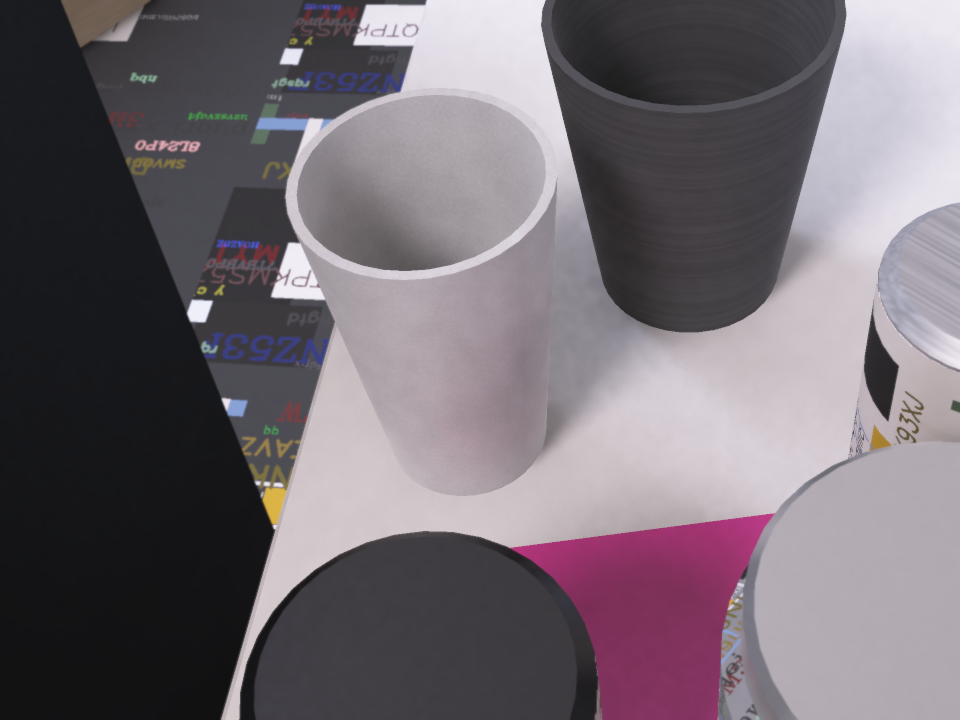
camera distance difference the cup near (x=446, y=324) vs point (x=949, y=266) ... 0.06m
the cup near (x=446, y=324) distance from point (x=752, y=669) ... 0.15m
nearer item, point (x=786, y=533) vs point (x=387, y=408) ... point (x=786, y=533)
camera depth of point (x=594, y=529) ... 0.44m
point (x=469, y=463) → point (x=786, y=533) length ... 0.18m
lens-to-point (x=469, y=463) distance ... 0.43m
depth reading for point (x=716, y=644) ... 0.41m
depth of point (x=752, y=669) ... 0.25m
